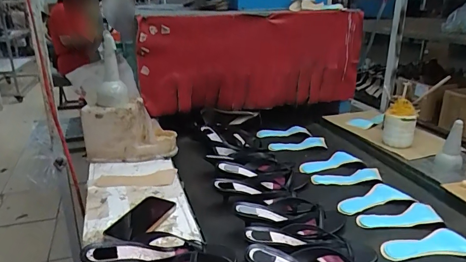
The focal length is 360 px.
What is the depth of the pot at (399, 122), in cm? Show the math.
Endpoints: (404, 97), (395, 148)
True size ≈ 18.0 cm
Size in pixels = √((404 - 395)² + (148 - 97)²) = 52 px
Depth = focal length × true size / size in pixels = 360 × 18.0 / 52 = 124.6 cm
